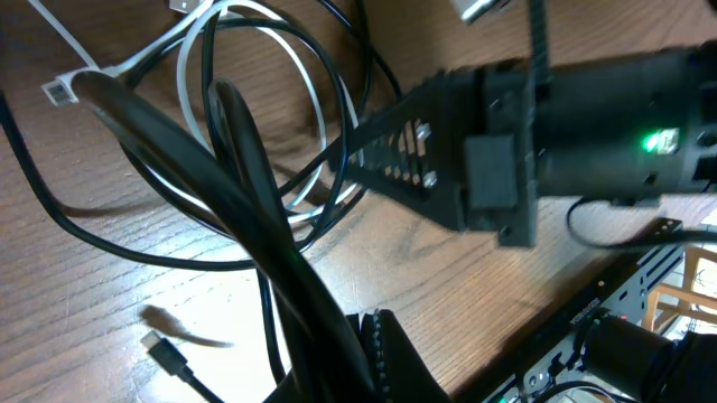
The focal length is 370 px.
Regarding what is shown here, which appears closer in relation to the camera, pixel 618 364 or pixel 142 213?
pixel 142 213

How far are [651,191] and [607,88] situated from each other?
42 mm

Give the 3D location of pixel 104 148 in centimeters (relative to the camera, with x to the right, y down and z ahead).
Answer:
(-12.3, -2.6, 17.2)

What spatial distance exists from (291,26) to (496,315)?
293 millimetres

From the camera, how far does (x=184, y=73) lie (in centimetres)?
18.0

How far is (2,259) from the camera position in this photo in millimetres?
163

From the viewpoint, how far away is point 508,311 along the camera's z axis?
1.125 feet

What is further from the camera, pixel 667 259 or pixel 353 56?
pixel 667 259

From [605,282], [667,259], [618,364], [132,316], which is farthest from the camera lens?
[667,259]

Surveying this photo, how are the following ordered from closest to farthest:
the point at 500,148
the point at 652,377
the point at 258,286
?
the point at 500,148 < the point at 258,286 < the point at 652,377

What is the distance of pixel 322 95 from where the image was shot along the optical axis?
21.8 centimetres

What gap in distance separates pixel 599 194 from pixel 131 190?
8.38 inches

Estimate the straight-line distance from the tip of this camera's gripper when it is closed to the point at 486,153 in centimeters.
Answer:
7.8

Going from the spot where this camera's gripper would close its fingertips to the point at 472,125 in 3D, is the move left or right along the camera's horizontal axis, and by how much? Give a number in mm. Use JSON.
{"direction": "right", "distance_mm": 44}

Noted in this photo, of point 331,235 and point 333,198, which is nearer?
point 333,198

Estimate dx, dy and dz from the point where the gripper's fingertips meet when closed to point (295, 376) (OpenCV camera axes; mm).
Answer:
(-10, -4, -34)

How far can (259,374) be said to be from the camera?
0.234 m

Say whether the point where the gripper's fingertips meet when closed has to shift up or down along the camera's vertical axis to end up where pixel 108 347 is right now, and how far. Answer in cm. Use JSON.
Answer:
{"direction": "down", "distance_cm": 4.3}

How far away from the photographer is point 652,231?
444mm

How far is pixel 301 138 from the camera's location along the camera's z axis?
0.217 m

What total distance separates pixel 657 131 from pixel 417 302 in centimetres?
20.1

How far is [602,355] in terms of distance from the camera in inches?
13.31

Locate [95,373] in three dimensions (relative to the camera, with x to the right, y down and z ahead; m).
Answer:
(-0.140, 0.090, 0.189)

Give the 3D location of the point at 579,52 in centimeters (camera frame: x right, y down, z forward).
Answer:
(19.4, -13.3, 32.0)

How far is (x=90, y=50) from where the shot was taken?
0.534 feet

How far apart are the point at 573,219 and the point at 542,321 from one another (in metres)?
0.109

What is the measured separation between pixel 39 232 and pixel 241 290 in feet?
0.329
